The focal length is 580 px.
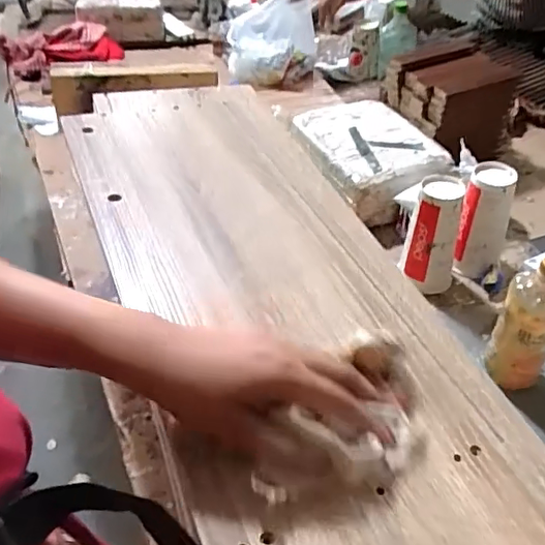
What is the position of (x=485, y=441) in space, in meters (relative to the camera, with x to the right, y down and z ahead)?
(0.152, 0.120, 0.414)

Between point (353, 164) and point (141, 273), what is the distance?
22.84 inches

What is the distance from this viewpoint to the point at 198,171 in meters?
0.705

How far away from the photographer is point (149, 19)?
1724 millimetres

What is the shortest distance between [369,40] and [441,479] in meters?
1.371

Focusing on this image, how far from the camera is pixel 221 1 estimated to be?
1939 mm

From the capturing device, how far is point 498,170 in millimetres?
853

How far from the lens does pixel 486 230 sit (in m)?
0.880

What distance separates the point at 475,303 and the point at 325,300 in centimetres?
47.1

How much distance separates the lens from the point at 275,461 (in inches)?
14.47

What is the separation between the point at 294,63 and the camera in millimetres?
1454

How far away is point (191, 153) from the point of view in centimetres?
75.1

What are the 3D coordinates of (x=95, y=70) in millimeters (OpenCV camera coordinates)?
(-380, -434, 1249)

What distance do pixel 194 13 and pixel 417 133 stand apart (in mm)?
1162

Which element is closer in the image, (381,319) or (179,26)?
(381,319)

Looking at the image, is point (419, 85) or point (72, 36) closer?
point (419, 85)

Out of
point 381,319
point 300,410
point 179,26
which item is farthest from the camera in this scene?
point 179,26

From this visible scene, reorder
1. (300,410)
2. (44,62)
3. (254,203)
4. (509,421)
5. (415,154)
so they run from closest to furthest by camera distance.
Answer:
1. (300,410)
2. (509,421)
3. (254,203)
4. (415,154)
5. (44,62)

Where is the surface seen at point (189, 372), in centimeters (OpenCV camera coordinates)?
(-5.2, 6.3, 36.8)

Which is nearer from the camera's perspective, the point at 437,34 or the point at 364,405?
the point at 364,405

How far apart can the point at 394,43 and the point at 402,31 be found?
35mm

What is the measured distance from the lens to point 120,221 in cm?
59.3

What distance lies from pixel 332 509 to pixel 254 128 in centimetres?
55.8
